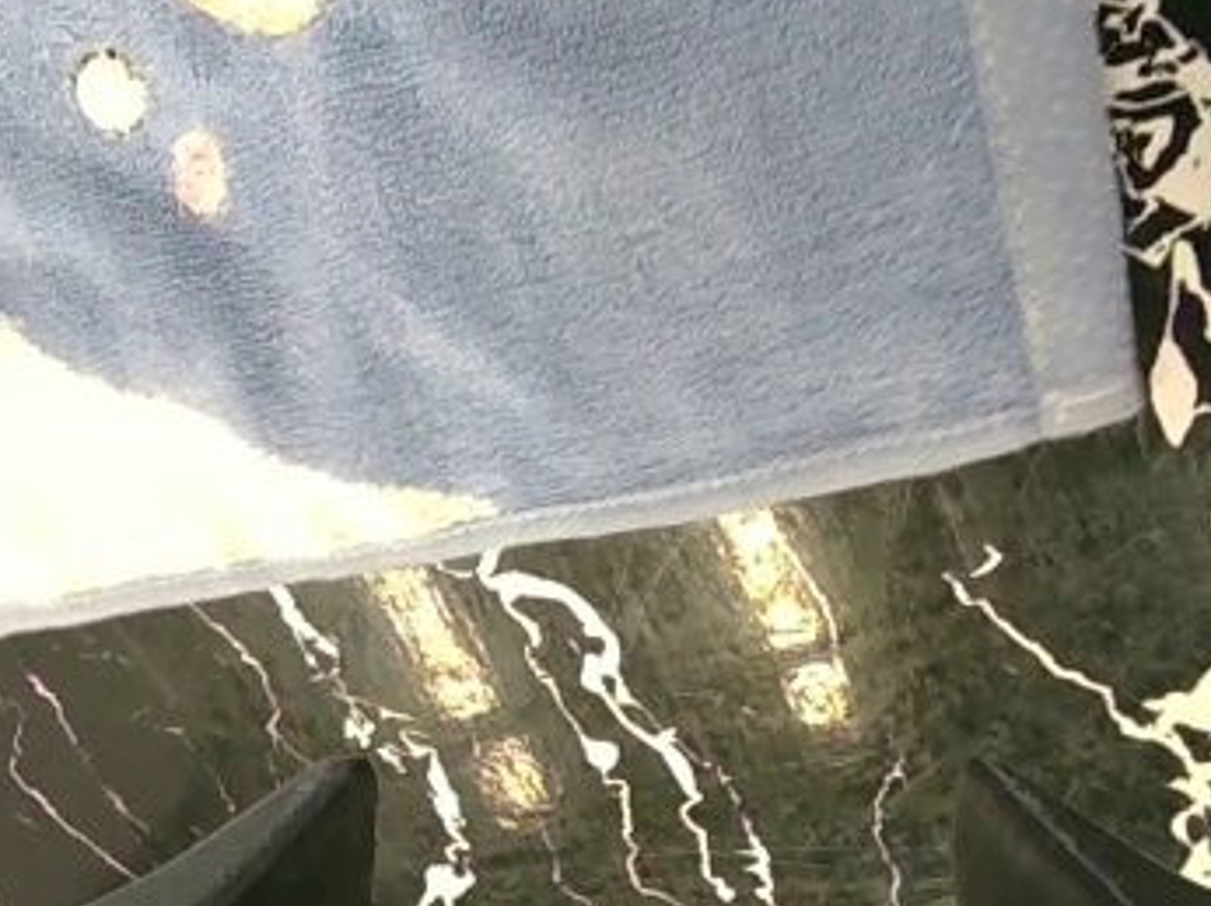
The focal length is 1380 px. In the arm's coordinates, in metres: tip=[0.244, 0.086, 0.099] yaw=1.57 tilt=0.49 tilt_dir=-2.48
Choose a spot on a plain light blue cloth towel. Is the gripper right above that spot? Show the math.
Plain light blue cloth towel: at (540, 141)
Where the gripper would land: (837, 481)
Offset right in the picture ~ -0.048 m
Offset up in the picture ~ 0.053 m
Picture right, in the arm's axes = (cos(yaw), sin(yaw)) = (cos(1.57), sin(1.57)) = (0.001, 1.000)
Picture up, in the arm's axes = (-sin(yaw), cos(yaw)) = (-1.000, 0.001)
Move = offset right * picture right + offset up * picture up = -0.048 * (0.001, 1.000) + 0.053 * (-1.000, 0.001) = (-0.053, -0.048) m
New position = tip + move = (0.244, 0.086) + (-0.053, -0.048) = (0.191, 0.038) m
Distance to move = sqrt((-0.053)**2 + (-0.048)**2) = 0.072 m
Lined up (within 0.02 m)? 0.072 >= 0.02, so no
